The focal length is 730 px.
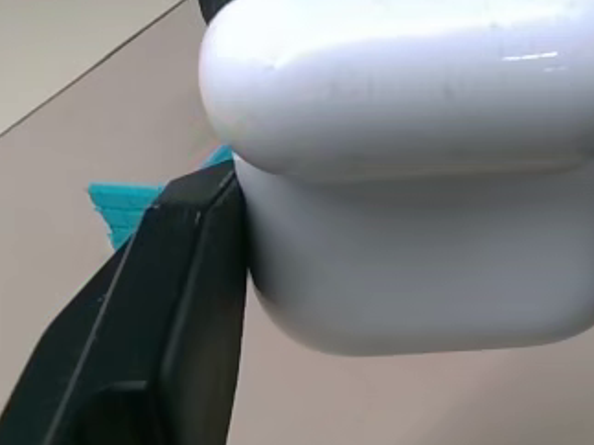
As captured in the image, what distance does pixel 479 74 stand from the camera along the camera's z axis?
0.07 meters

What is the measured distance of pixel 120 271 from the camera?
0.07m

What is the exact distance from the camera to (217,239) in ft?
0.27

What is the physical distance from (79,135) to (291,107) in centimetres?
32.5

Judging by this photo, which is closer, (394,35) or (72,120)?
(394,35)

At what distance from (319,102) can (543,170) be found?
1.00 inches

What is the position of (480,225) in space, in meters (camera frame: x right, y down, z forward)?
(0.021, 0.000, 0.082)

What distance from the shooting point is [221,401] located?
0.265 ft

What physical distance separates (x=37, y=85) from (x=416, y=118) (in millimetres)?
432

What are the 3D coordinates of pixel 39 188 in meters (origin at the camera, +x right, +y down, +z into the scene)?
(-0.114, -0.016, 0.335)

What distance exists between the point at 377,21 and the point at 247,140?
0.70 inches

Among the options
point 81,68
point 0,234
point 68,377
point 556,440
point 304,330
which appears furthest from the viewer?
point 81,68

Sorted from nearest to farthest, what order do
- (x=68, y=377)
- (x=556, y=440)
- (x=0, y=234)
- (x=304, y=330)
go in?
(x=68, y=377), (x=304, y=330), (x=556, y=440), (x=0, y=234)

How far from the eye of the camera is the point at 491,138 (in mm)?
70

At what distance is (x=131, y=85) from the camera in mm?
419

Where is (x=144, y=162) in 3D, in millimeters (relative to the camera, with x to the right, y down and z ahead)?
(-67, -27, 328)

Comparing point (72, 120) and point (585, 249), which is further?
point (72, 120)

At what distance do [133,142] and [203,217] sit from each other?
280 mm

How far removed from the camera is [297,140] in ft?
0.24

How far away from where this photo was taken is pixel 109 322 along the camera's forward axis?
0.07 meters

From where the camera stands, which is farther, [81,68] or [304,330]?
[81,68]

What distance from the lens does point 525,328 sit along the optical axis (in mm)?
88
